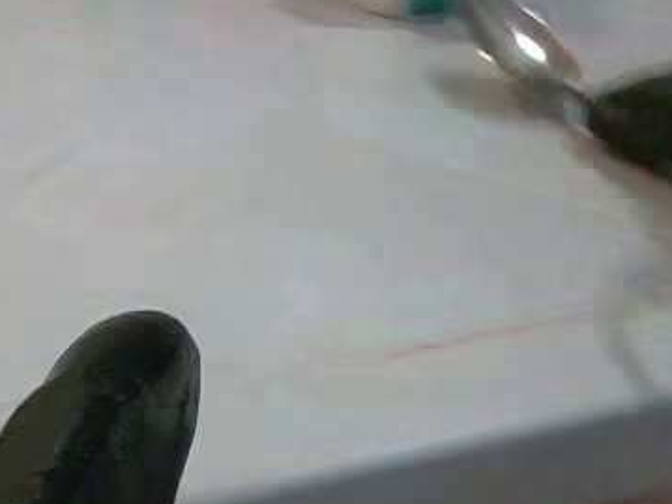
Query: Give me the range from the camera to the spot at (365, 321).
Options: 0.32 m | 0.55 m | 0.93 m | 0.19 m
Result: 0.19 m
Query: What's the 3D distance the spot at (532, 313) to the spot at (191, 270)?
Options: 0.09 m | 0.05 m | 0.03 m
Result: 0.09 m
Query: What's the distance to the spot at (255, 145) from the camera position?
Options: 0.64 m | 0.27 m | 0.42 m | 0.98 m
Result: 0.27 m
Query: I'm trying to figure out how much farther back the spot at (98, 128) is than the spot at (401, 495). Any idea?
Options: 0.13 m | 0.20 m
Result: 0.13 m
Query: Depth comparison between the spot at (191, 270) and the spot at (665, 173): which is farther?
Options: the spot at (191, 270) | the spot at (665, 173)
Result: the spot at (665, 173)
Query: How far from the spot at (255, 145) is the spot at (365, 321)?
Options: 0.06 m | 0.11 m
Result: 0.11 m
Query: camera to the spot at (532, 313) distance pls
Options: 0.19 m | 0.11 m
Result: 0.19 m
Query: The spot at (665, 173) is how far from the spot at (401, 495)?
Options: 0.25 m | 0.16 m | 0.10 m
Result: 0.16 m
